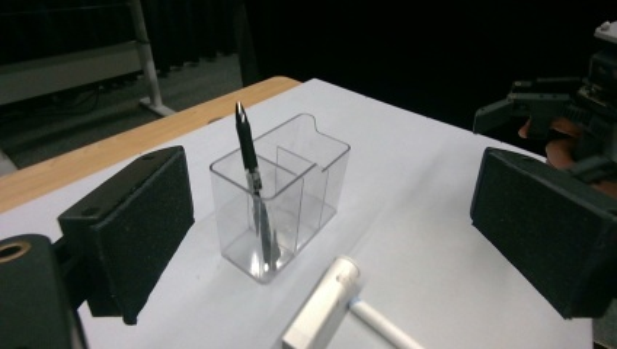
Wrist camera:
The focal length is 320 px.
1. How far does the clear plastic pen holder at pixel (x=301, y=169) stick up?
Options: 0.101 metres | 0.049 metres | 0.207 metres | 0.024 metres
0.101 metres
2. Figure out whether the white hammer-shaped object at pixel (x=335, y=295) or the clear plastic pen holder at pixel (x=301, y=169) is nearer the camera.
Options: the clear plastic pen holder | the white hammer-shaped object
the white hammer-shaped object
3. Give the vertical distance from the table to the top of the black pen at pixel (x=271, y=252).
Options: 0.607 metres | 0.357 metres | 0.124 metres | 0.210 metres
0.124 metres
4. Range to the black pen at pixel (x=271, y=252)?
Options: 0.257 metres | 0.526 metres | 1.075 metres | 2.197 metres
0.257 metres
